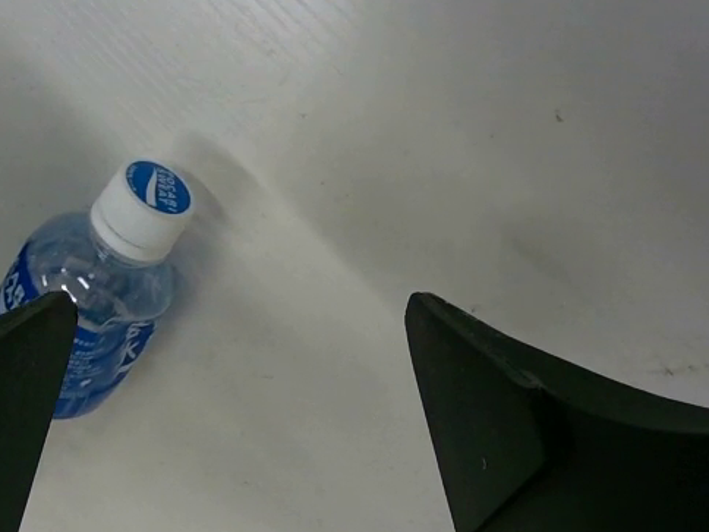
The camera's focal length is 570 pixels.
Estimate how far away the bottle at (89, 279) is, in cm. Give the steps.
Actual span ≈ 5.5 cm
Opposite edges: (27, 242), (157, 319)
Apparent span = √((157 - 27)² + (319 - 242)²) = 151 px
Depth = focal length · actual span / apparent span = 570 · 5.5 / 151 = 20.8 cm
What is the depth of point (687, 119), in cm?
15.7
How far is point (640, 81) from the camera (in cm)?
15.6
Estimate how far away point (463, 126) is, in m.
0.178
